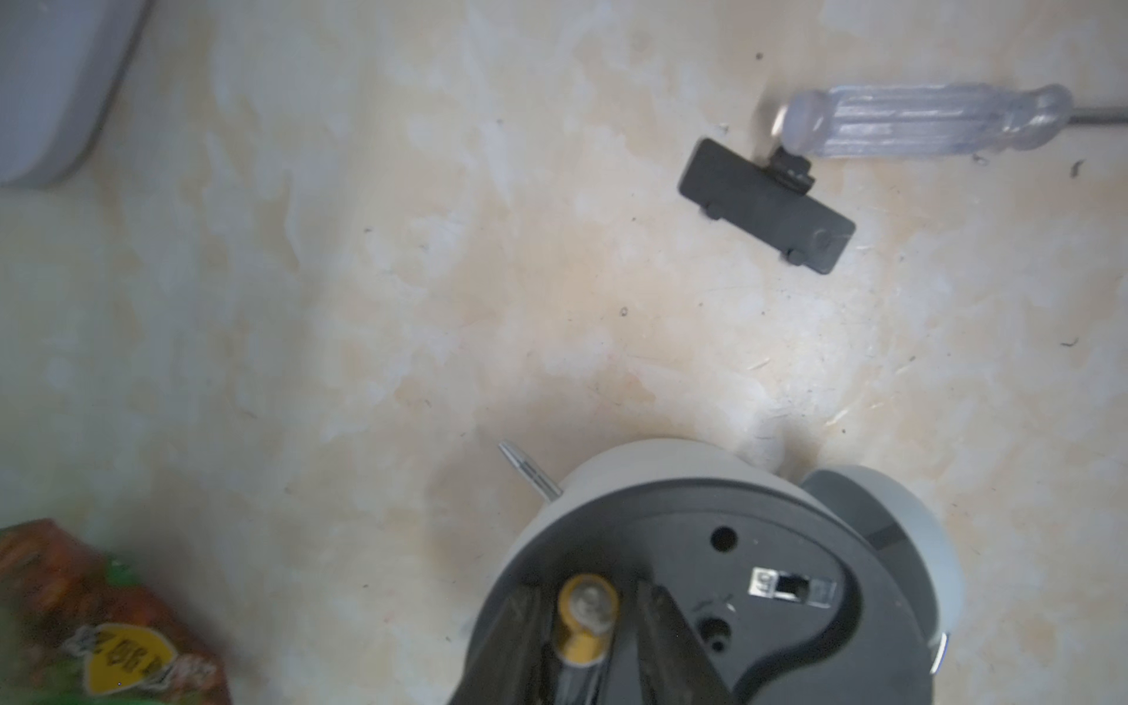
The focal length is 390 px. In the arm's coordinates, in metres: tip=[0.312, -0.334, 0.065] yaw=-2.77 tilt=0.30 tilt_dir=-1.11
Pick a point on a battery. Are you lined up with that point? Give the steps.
Battery: at (588, 608)
Where the gripper would land: (577, 595)
Gap right in the picture ≈ 0.003 m
Gap up in the picture ≈ 0.011 m (as if seen from straight overhead; perspective puts the point's pixel below the landing spot)
Picture right, in the arm's axes = (cos(yaw), sin(yaw)) = (cos(-2.77), sin(-2.77)) = (-0.932, -0.363)
Picture up, in the arm's axes = (-sin(yaw), cos(yaw)) = (0.363, -0.932)
Move = gap right × picture right + gap up × picture up = 0.003 × (-0.932, -0.363) + 0.011 × (0.363, -0.932) = (0.001, -0.011) m
New position = tip + move = (0.312, -0.334) + (0.001, -0.011) = (0.313, -0.345) m
Distance to move = √(0.001² + (-0.011)²) = 0.011 m
Lined up (within 0.02 m)? 0.011 < 0.02, so yes
